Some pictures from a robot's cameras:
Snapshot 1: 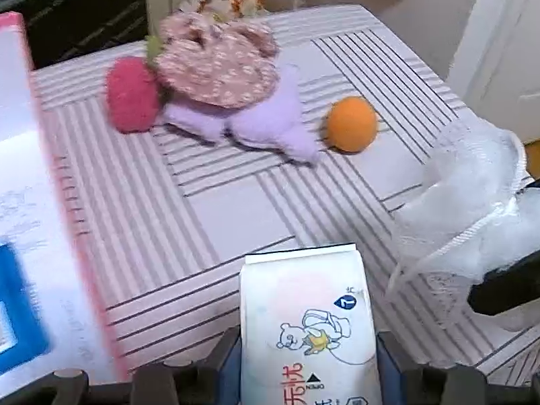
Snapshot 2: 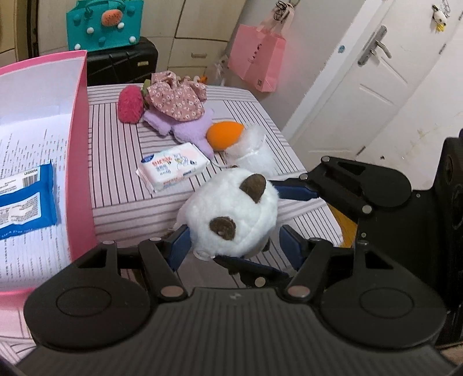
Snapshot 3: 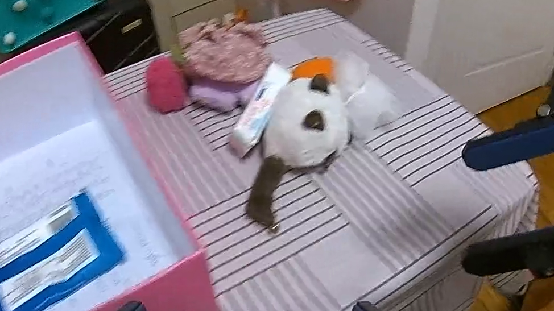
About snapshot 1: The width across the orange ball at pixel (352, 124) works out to 4 cm.
